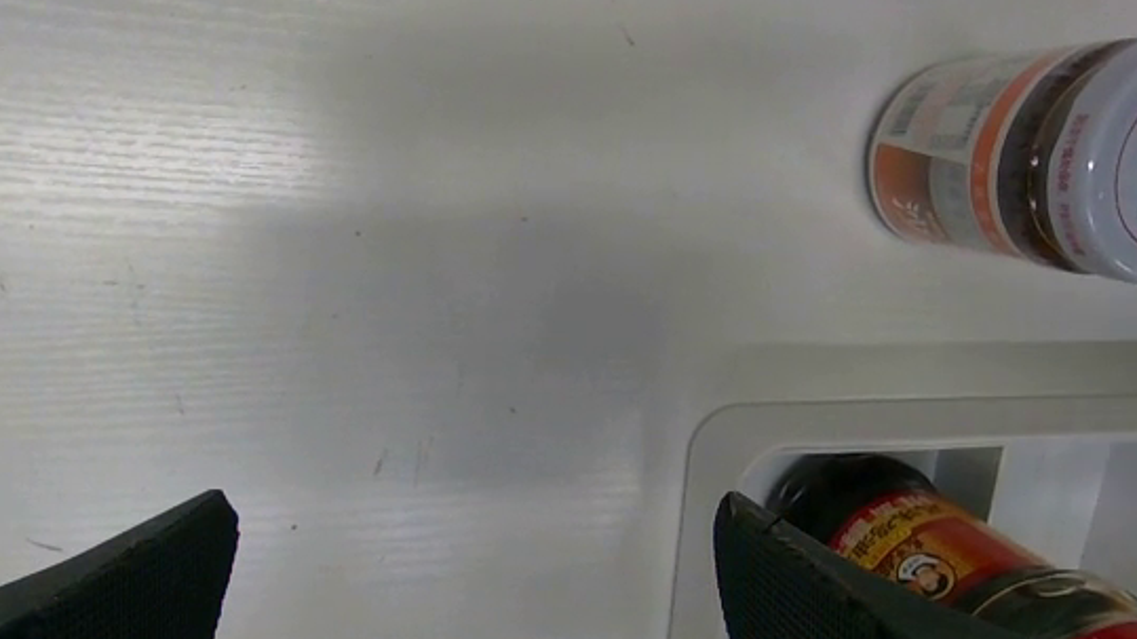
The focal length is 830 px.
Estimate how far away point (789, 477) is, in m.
0.31
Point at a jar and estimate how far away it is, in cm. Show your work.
Location: (1038, 157)
Opposite edges: (1023, 55), (1023, 258)
Apparent size = 258 - 55 = 203 px
True size ≈ 5.6 cm
Distance from the camera = focal length × true size / apparent size = 830 × 5.6 / 203 = 22.9 cm
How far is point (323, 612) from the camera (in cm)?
30.3
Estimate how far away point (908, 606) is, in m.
0.09
